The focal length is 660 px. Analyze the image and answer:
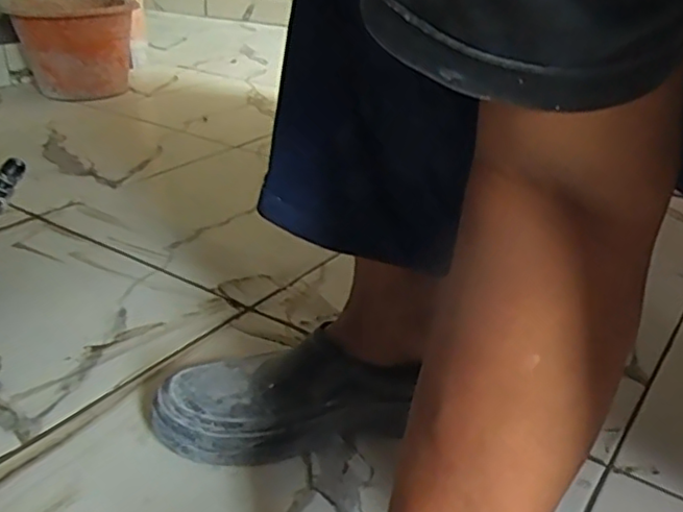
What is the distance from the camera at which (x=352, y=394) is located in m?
0.528

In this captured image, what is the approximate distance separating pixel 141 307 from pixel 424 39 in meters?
0.573

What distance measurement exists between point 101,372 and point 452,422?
0.458 metres

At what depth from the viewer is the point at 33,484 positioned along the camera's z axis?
519 millimetres

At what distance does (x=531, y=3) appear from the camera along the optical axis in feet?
0.711

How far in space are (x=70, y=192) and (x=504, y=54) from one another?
95.2 centimetres

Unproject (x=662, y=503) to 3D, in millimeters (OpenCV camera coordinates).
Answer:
(250, 192, 504)

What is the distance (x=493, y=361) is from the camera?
280 mm

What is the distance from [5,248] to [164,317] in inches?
12.29

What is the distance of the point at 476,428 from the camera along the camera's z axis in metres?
0.283

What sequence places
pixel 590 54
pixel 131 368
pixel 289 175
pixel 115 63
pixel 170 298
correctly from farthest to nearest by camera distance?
pixel 115 63 > pixel 170 298 > pixel 131 368 > pixel 289 175 > pixel 590 54

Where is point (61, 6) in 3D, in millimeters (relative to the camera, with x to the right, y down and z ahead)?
(-658, -584, 1596)

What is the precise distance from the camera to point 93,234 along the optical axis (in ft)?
3.050

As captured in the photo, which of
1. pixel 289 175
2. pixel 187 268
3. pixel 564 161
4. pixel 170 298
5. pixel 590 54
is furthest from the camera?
pixel 187 268

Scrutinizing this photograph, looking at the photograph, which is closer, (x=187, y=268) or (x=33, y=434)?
(x=33, y=434)

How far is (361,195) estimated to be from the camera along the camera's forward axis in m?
0.474

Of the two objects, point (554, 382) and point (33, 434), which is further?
point (33, 434)

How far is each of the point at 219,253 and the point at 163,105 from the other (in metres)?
0.738

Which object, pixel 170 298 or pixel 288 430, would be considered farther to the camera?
pixel 170 298

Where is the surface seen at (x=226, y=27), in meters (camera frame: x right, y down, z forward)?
(-0.397, -0.791, 2.339)

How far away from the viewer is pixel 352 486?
519 mm

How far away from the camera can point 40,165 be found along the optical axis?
1.169m

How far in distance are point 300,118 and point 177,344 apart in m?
0.329
